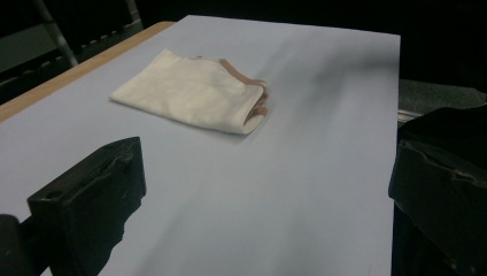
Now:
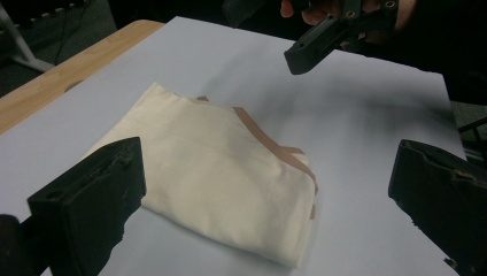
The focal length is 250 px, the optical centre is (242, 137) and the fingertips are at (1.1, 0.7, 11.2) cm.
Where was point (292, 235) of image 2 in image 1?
[240, 113]
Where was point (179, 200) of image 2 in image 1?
[174, 107]
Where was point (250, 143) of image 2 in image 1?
[227, 78]
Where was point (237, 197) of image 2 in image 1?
[212, 103]
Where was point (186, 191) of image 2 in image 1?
[179, 103]
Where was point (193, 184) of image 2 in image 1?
[185, 99]
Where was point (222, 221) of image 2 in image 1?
[200, 114]
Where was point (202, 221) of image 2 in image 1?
[188, 115]
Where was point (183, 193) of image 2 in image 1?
[177, 104]
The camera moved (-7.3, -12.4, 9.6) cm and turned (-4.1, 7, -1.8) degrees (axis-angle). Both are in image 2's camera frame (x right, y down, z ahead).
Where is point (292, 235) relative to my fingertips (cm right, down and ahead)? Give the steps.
Match in image 1: (240, 113)
Lens distortion: small
Corrected for the turn = (240, 113) rotated by (4.1, -7, 1.8) degrees = (210, 94)
Disparity in y = 94 - 235 = -141 px
Pixels from centre = 94 - 137 = -43 px
Depth = (focal length * move down - pixels from centre * move ahead) / disparity = (250 * (-12.4) - (-43) * 9.6) / (-141) = (-3100 - (-412.8)) / (-141) = -2687.2 / (-141) = 19.1 cm
Right of the camera = (x - centre x) * depth / focal length = (292 - 242) * 19.1 / 250 = 3.8 cm
Down from the camera = (y - centre y) * depth / focal length = (235 - 137) * 19.1 / 250 = 7.5 cm
Offset = (right, down, depth) - fingertips = (3.8, 7.5, 19.1) - (1.1, 0.7, 11.2) = (2.7, 6.8, 7.9) cm
Between the fingers? no
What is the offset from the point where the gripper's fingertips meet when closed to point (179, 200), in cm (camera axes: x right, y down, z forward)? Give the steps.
Match in image 1: (174, 107)
Lens distortion: small
Corrected for the turn = (174, 107) rotated by (4.1, -7, 1.8) degrees = (140, 84)
Disparity in y = 84 - 200 = -116 px
Pixels from centre = 84 - 137 = -53 px
Depth = (focal length * move down - pixels from centre * move ahead) / disparity = (250 * (-12.4) - (-53) * 9.6) / (-116) = (-3100 - (-508.8)) / (-116) = -2591.2 / (-116) = 22.3 cm
Right of the camera = (x - centre x) * depth / focal length = (179 - 242) * 22.3 / 250 = -5.6 cm
Down from the camera = (y - centre y) * depth / focal length = (200 - 137) * 22.3 / 250 = 5.6 cm
Offset = (right, down, depth) - fingertips = (-5.6, 5.6, 22.3) - (1.1, 0.7, 11.2) = (-6.7, 4.9, 11.1) cm
Between the fingers? no
